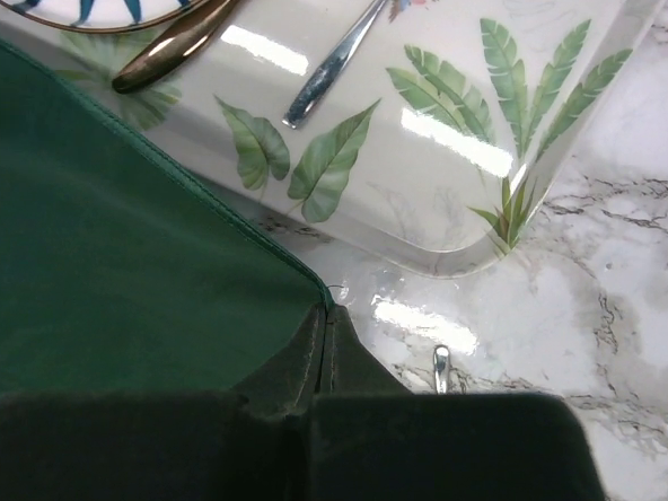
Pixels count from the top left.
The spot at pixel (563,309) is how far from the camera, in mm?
265 millimeters.
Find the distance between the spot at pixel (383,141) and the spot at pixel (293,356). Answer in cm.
17.1 centimeters.
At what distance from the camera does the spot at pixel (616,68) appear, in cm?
21.2 centimeters.
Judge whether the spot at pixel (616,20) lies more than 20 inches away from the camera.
No.
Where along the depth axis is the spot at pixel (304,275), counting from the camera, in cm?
19.3 centimeters.
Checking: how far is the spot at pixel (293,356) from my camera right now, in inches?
3.9 inches.
